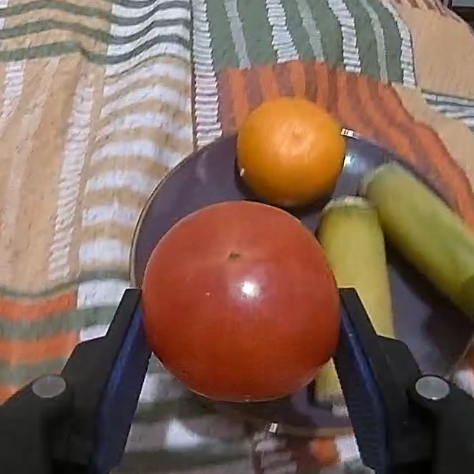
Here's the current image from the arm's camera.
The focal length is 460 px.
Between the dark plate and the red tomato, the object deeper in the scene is the dark plate.
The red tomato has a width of 4.4 cm.
